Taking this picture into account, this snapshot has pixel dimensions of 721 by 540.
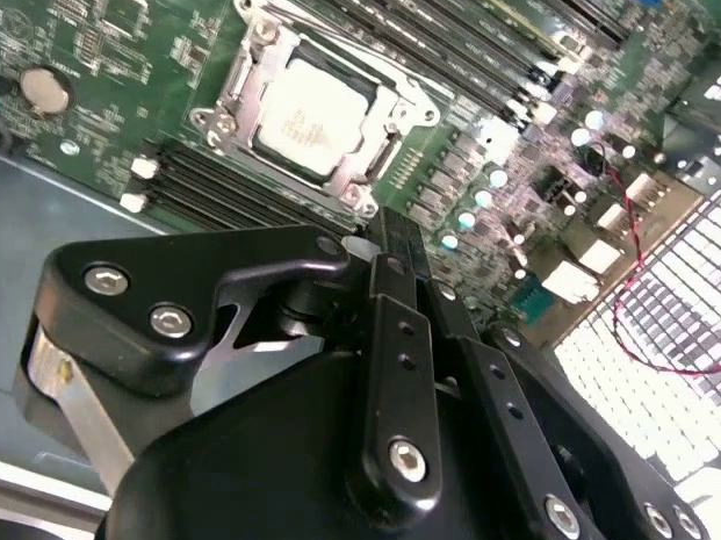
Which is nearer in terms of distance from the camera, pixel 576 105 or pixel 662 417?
pixel 662 417

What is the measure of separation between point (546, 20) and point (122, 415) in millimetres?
214

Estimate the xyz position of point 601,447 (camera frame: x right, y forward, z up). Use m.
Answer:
(0.047, 0.089, -0.035)

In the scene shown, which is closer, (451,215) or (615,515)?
(615,515)

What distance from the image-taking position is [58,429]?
0.081 meters

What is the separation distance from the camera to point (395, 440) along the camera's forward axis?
0.214 feet

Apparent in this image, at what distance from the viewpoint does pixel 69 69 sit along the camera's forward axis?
20.8 cm

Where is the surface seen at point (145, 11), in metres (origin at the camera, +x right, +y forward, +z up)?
(-0.093, 0.196, 0.112)

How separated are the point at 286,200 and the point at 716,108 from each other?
196 mm

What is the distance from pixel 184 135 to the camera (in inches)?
8.80

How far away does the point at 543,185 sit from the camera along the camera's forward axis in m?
0.234

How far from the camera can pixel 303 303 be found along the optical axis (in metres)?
0.109

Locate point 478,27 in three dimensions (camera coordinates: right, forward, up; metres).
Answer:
(0.051, 0.195, 0.104)

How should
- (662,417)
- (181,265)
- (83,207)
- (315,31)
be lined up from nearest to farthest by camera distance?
(181,265) → (662,417) → (315,31) → (83,207)

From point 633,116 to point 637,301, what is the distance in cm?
8.7

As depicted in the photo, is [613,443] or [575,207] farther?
[575,207]

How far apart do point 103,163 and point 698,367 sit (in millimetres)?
279

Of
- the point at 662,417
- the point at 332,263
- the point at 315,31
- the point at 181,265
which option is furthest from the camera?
the point at 315,31

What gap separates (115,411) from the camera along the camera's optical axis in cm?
6.6

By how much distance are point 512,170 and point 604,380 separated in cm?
10.8

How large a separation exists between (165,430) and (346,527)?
1.17 inches

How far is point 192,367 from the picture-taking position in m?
0.071

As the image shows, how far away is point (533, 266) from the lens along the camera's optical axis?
0.814 ft
